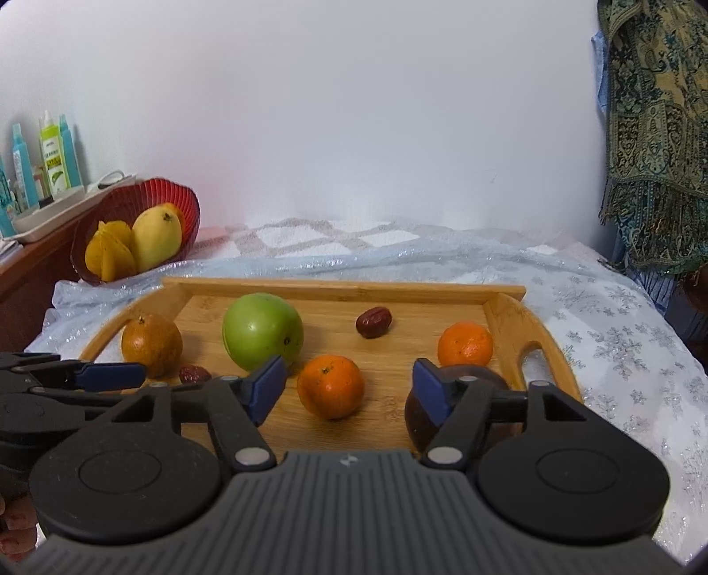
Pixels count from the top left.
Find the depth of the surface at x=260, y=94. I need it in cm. 49.6 cm.
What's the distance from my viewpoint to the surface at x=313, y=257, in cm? 40.5 cm.
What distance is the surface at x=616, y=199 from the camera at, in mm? 405 mm.
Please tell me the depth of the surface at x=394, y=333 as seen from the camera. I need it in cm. 27.1 cm.
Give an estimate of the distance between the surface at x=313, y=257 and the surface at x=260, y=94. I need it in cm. 33.0 cm.
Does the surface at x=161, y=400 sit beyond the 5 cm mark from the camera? Yes.
